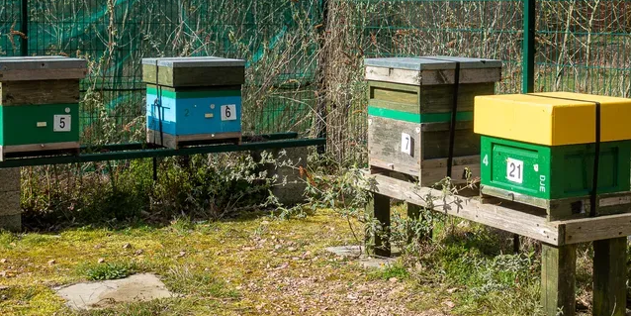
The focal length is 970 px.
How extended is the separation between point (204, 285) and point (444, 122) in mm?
2015

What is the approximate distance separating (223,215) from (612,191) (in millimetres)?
4187

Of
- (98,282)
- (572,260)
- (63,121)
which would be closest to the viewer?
(572,260)

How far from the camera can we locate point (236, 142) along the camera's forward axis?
9127mm

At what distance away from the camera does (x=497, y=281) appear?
249 inches

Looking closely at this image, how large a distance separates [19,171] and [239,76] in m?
2.10

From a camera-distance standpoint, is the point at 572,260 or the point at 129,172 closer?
the point at 572,260

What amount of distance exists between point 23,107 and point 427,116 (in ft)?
11.1

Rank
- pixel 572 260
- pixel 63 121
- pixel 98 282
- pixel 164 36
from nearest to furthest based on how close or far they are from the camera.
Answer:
1. pixel 572 260
2. pixel 98 282
3. pixel 63 121
4. pixel 164 36

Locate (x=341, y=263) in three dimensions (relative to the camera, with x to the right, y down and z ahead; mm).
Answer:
(199, 796, 7357)

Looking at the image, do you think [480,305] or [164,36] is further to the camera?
[164,36]

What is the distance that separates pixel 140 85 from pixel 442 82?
456 cm

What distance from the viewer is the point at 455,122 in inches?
264

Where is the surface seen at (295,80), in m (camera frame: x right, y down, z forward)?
(-0.22, -0.84, 10.56)

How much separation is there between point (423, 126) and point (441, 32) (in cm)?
283

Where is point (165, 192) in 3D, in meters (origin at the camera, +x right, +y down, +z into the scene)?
(-1.42, 0.33, 9.15)

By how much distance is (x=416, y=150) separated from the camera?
21.8 ft

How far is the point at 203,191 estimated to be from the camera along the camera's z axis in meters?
9.35

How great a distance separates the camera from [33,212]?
8693 mm

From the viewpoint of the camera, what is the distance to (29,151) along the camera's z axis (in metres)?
7.99

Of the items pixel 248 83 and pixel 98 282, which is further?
pixel 248 83

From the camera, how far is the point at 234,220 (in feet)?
29.3

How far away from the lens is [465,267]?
674 cm
